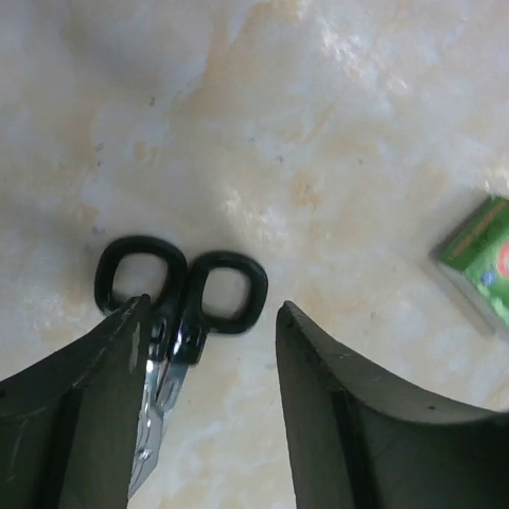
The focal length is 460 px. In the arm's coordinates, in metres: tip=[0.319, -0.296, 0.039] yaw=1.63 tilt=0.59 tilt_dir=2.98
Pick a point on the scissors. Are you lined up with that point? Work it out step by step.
Scissors: at (183, 326)
Going straight down, the gripper lands at: (201, 292)
Gap right in the picture ≈ -0.006 m
Gap up in the picture ≈ -0.013 m
Picture right, in the arm's axes = (cos(yaw), sin(yaw)) = (cos(1.63), sin(1.63)) = (-0.059, 0.998)
Picture up, in the arm's axes = (-sin(yaw), cos(yaw)) = (-0.998, -0.059)
Move = gap right · picture right + gap up · picture up = -0.006 · (-0.059, 0.998) + (-0.013) · (-0.998, -0.059) = (0.013, -0.005) m
New position = tip + move = (0.319, -0.296) + (0.013, -0.005) = (0.332, -0.301) m
Distance to move = √(0.013² + (-0.005)²) = 0.014 m
Lined up (within 0.02 m)? 0.014 < 0.02, so yes
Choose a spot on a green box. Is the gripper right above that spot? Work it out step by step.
Green box: at (503, 260)
Going straight down, the gripper lands at: (201, 292)
Gap right in the picture ≈ 0.112 m
Gap up in the picture ≈ 0.011 m
Picture right, in the arm's axes = (cos(yaw), sin(yaw)) = (cos(1.63), sin(1.63)) = (-0.059, 0.998)
Picture up, in the arm's axes = (-sin(yaw), cos(yaw)) = (-0.998, -0.059)
Move = gap right · picture right + gap up · picture up = 0.112 · (-0.059, 0.998) + 0.011 · (-0.998, -0.059) = (-0.018, 0.111) m
New position = tip + move = (0.319, -0.296) + (-0.018, 0.111) = (0.301, -0.185) m
Distance to move = √((-0.018)² + 0.111²) = 0.112 m
Lined up (within 0.02 m)? 0.112 ≥ 0.02, so no
